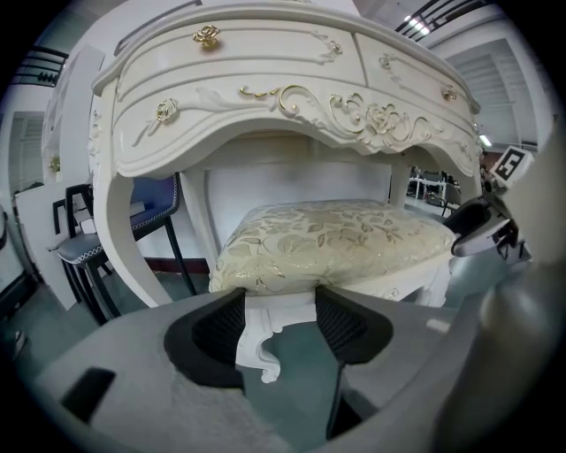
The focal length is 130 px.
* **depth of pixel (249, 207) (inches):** 23
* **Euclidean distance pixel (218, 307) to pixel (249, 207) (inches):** 21
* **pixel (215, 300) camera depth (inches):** 3
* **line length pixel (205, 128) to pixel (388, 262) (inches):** 9
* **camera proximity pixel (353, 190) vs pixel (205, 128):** pixel (205, 128)
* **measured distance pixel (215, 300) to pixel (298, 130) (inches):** 7
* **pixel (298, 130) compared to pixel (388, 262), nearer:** pixel (388, 262)
